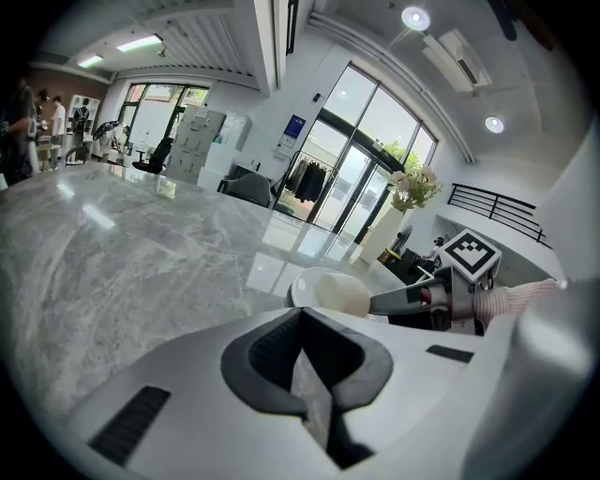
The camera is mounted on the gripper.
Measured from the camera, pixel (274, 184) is 2.89 m away.
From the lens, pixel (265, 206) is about 1.24 m away.
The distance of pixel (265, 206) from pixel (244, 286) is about 1.16 m.
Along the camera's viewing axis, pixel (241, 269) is 0.19 m out.
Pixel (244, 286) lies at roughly 0.16 m from the camera.
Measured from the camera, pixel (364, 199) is 3.51 m away.
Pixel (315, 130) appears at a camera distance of 2.72 m.
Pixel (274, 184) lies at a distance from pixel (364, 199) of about 2.35 m.
